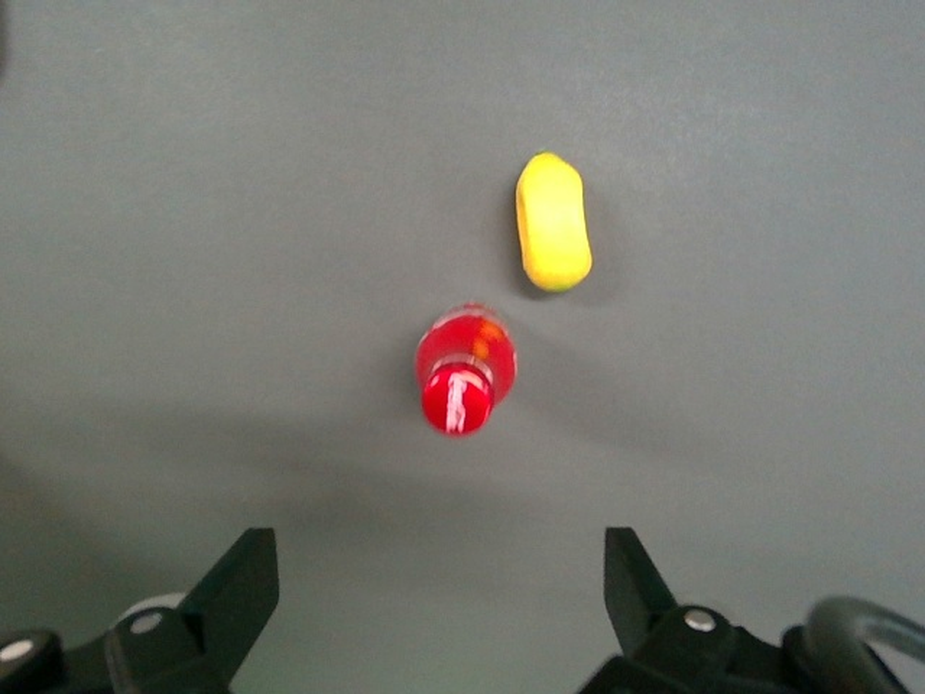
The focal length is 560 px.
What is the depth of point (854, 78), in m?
0.356
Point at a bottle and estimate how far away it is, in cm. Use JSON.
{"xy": [467, 354], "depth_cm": 22.5}
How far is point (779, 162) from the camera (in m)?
0.364
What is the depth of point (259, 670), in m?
0.429
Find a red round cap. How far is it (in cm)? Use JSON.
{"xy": [457, 398], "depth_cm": 20.5}
